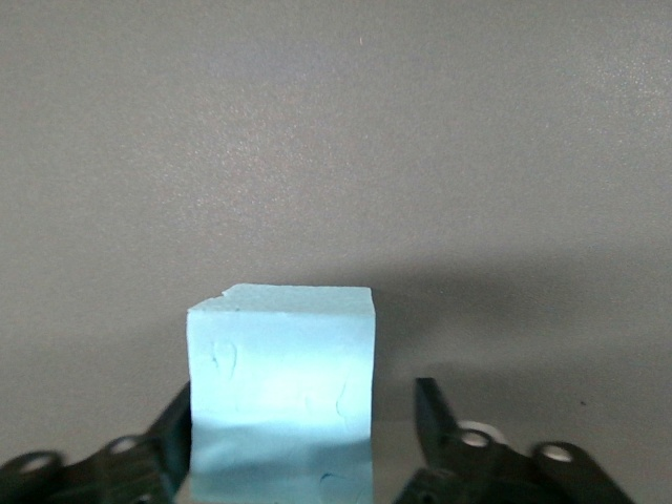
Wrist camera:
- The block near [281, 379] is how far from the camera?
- about 11.5 cm
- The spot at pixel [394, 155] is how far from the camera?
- about 16.9 cm
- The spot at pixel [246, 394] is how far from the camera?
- about 11.6 cm
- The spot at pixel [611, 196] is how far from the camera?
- about 16.6 cm
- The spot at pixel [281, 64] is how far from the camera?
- about 16.9 cm
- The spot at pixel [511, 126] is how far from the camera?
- about 16.6 cm
